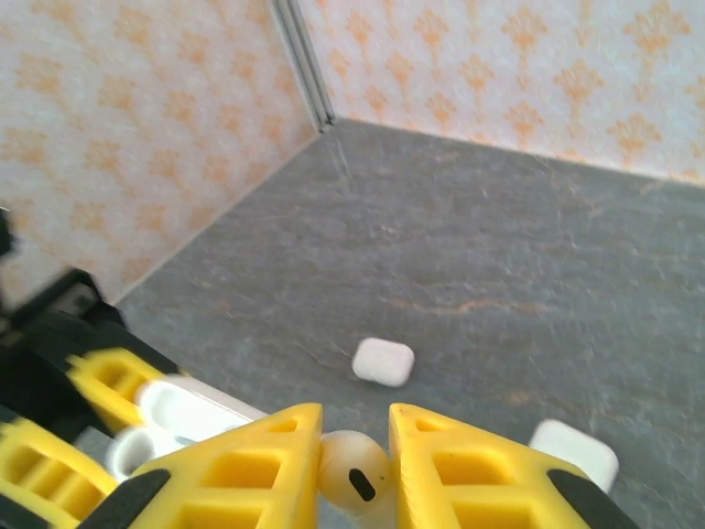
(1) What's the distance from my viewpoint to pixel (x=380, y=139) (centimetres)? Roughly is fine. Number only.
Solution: 76
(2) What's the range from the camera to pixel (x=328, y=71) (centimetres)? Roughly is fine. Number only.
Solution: 83
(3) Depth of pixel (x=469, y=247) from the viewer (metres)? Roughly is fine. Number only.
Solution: 0.53
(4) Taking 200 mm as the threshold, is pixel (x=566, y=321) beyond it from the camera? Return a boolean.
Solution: true
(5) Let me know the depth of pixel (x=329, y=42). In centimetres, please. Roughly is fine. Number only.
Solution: 78
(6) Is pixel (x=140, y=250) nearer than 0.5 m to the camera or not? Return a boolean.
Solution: false
